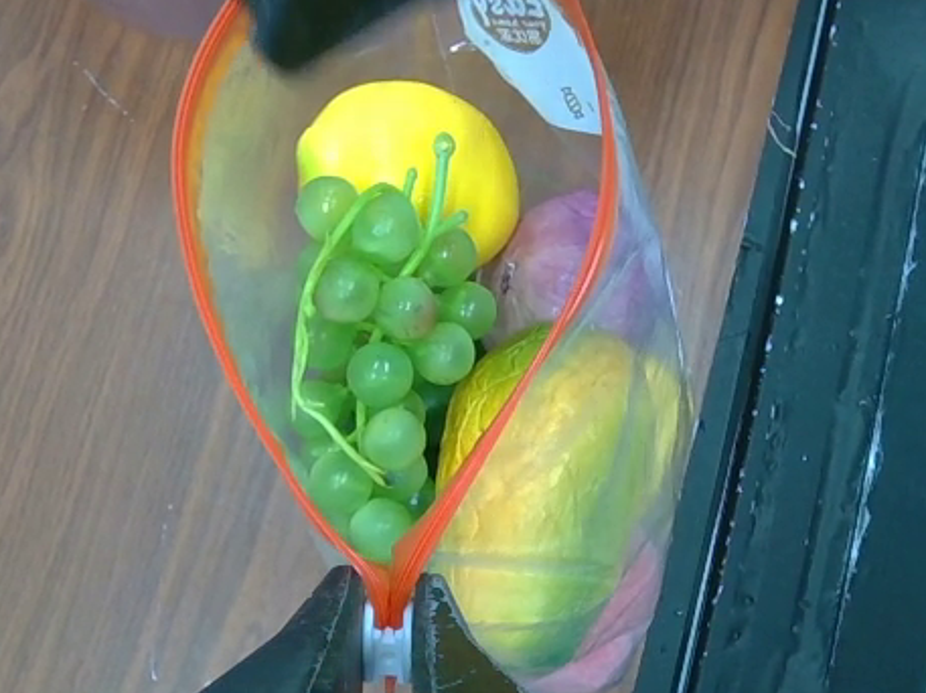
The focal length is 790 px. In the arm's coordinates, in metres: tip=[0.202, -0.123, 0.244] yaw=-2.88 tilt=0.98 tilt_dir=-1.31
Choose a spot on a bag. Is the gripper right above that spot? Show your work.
Bag: at (552, 450)
Spot straight below the gripper: (388, 588)
Gap right in the image ≈ 0.040 m
Gap up in the image ≈ 0.035 m
Image right, in the arm's axes = (cos(yaw), sin(yaw)) = (cos(-2.88), sin(-2.88)) = (-0.966, -0.259)
Image up, in the arm's axes = (-sin(yaw), cos(yaw)) = (0.259, -0.966)
Move = gap right × image right + gap up × image up = 0.040 × (-0.966, -0.259) + 0.035 × (0.259, -0.966) = (-0.030, -0.044) m
Target = tip + move = (0.202, -0.123) + (-0.030, -0.044) = (0.172, -0.167) m
Length of the move = √((-0.030)² + (-0.044)²) = 0.053 m
Lined up (within 0.02 m)? 0.053 ≥ 0.02, so no
